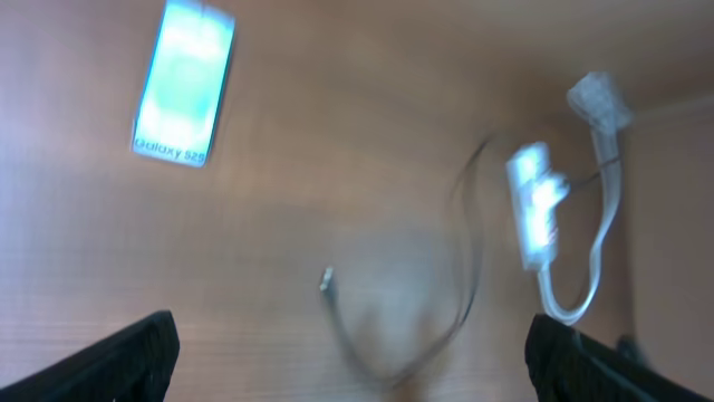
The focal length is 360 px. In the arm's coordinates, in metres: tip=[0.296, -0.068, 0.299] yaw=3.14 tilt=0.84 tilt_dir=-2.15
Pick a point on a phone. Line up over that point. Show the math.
Phone: at (174, 123)
Going straight down, the gripper lands at: (191, 293)
Gap right in the picture: about -0.034 m
Gap up in the picture: about 0.171 m
Picture right, in the arm's axes = (cos(yaw), sin(yaw)) = (cos(3.14), sin(3.14)) = (-1.000, 0.002)
Picture up, in the arm's axes = (-sin(yaw), cos(yaw)) = (-0.002, -1.000)
Move = gap right * picture right + gap up * picture up = -0.034 * (-1.000, 0.002) + 0.171 * (-0.002, -1.000) = (0.034, -0.171) m
Target = tip + move = (0.296, -0.068) + (0.034, -0.171) = (0.330, -0.239) m
Length of the move = sqrt(0.034^2 + (-0.171)^2) = 0.174 m
Already lined up (within 0.02 m)? 0.174 >= 0.02, so no
